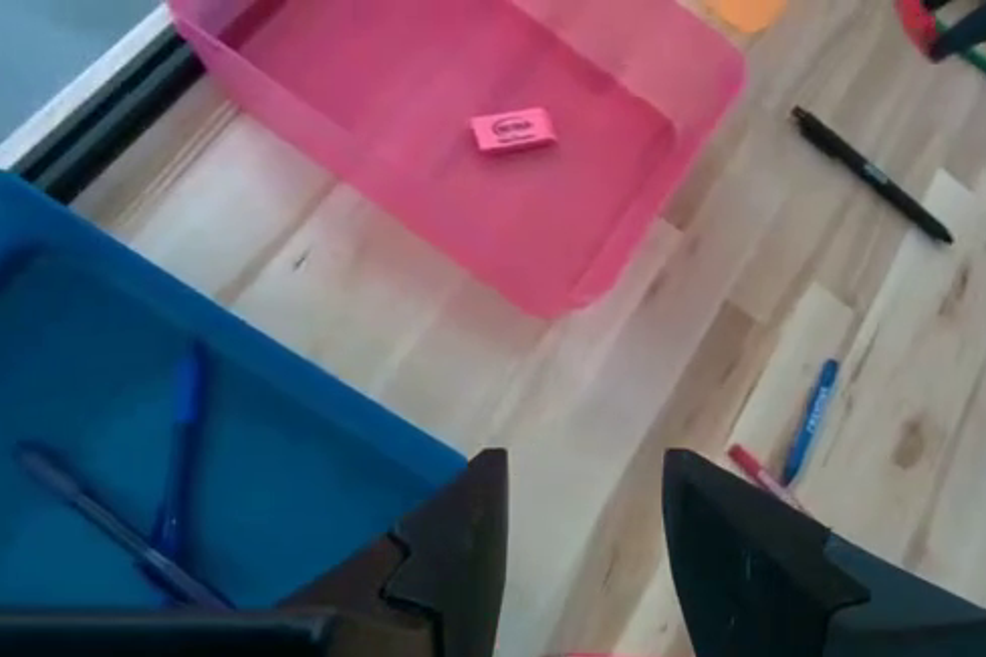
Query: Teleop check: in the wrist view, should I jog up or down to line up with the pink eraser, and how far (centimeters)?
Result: up 5.5 cm
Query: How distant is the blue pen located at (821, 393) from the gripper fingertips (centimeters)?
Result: 33.7 cm
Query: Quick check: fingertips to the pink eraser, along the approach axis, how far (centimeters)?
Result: 32.0 cm
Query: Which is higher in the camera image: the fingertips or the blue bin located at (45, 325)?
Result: the blue bin located at (45, 325)
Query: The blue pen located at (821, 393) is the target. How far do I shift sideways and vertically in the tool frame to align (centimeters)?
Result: right 16.5 cm; down 9.7 cm
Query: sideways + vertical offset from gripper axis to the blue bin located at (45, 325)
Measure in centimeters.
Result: left 24.9 cm; down 3.2 cm
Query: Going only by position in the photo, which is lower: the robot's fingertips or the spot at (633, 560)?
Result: the spot at (633, 560)
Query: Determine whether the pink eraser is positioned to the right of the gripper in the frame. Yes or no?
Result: no
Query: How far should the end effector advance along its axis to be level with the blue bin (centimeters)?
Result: 20.5 cm
